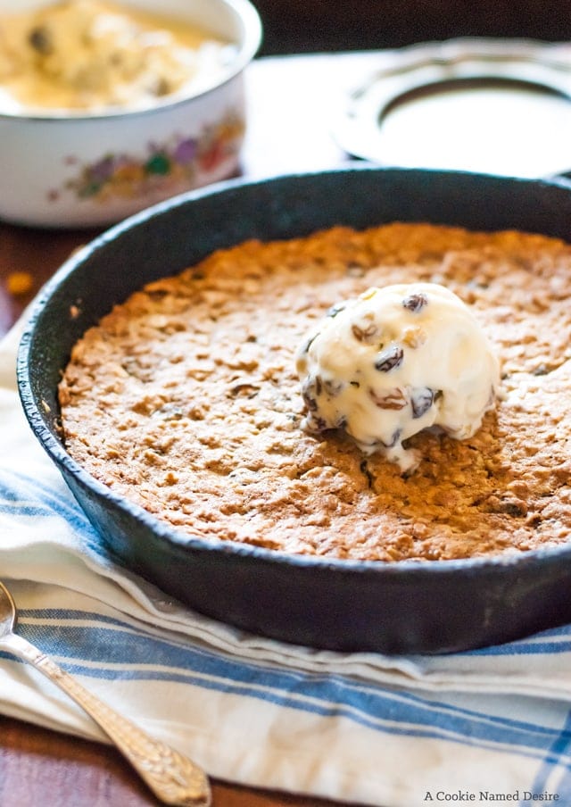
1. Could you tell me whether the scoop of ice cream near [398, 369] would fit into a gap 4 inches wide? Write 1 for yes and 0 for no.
1
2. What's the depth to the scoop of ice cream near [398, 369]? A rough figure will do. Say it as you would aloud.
Seventeen inches.
